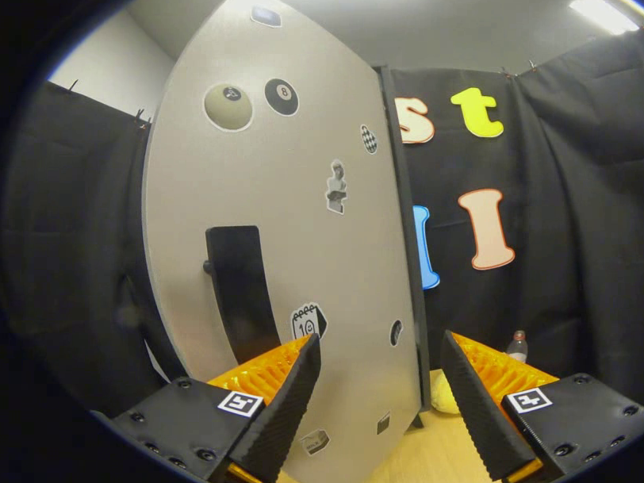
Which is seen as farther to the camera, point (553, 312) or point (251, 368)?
point (553, 312)

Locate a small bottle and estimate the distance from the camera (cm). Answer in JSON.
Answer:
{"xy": [518, 346], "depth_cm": 49.4}

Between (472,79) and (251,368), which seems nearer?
(251,368)

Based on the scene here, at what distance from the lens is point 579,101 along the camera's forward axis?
0.440 metres

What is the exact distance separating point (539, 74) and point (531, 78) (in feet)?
0.184

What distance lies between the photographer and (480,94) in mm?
786

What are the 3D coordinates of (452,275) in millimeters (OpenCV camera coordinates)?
(458, 145, 835)

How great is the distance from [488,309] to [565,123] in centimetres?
91.1

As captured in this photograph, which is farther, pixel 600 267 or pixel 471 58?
pixel 471 58

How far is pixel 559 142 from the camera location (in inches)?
23.89

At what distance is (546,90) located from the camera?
1.894 ft

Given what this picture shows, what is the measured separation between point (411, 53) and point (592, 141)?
946mm

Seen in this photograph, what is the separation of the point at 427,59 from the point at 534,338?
5.002 ft

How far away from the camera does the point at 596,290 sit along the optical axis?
0.490 meters

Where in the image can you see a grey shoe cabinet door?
(281, 257)

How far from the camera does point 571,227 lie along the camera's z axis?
618mm

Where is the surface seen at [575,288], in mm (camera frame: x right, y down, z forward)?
(907, 216, 599)

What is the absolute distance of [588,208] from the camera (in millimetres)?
530

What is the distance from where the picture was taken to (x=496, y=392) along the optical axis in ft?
0.221
